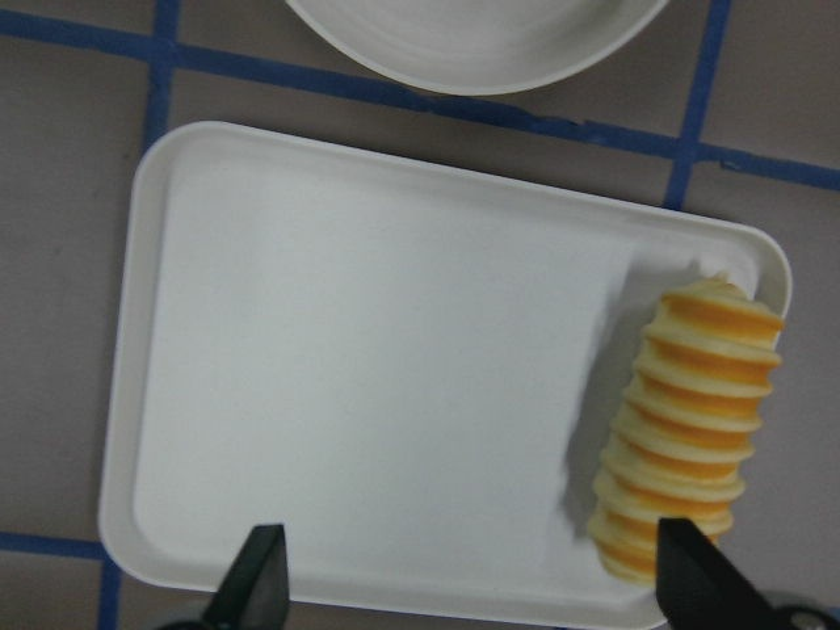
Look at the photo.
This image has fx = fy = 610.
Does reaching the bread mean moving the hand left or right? right
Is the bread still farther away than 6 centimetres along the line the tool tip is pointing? yes
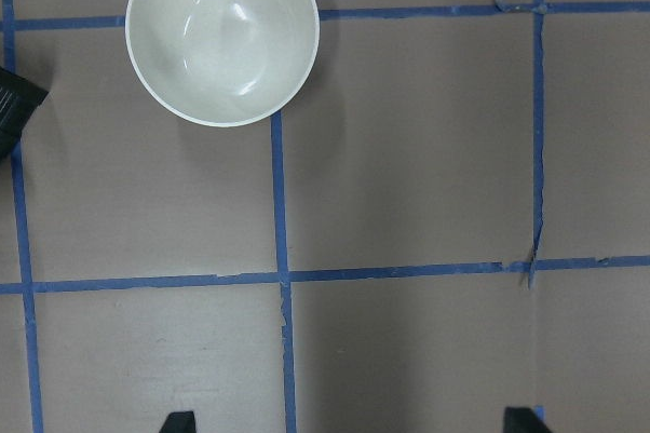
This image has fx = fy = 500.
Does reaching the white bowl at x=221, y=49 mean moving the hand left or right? left
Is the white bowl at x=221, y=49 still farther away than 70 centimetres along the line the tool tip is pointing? no
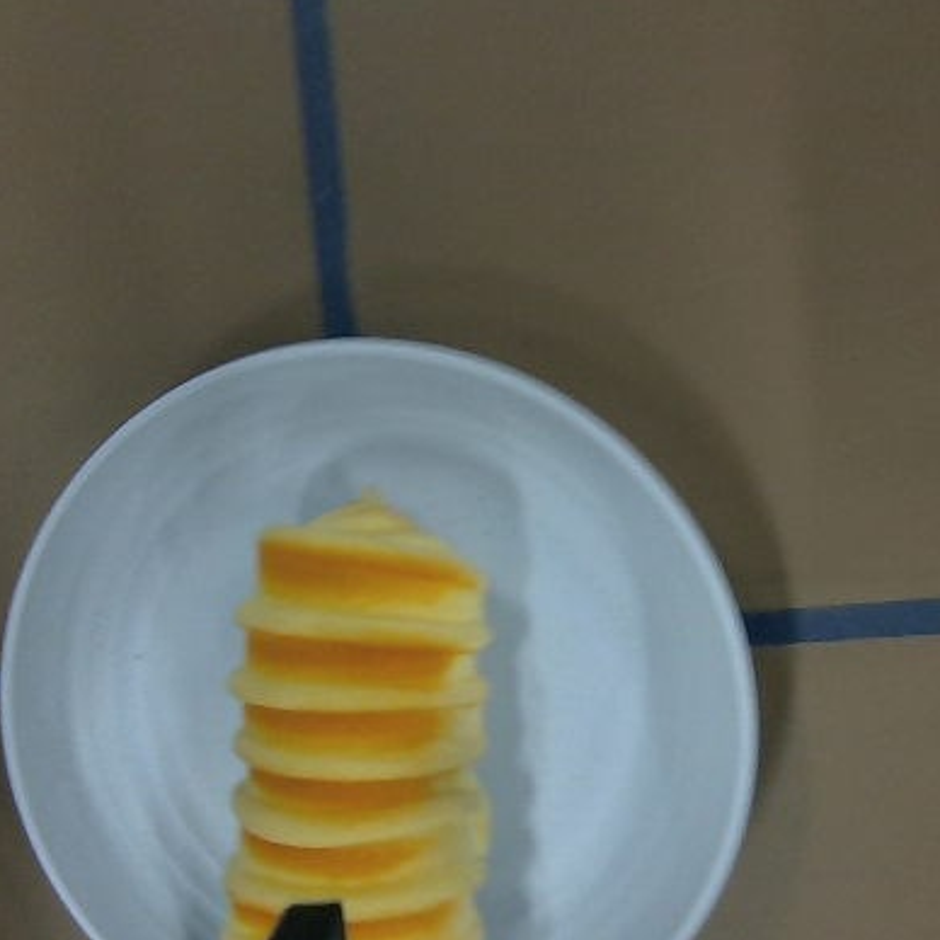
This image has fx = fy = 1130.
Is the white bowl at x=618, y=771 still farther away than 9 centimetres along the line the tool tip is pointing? yes
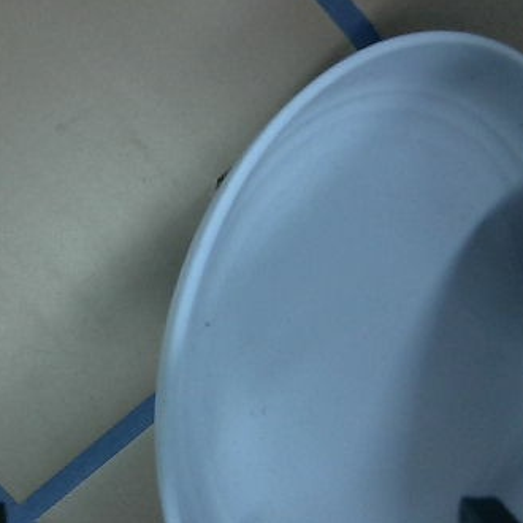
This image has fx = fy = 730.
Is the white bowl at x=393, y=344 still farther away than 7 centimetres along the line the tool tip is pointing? yes
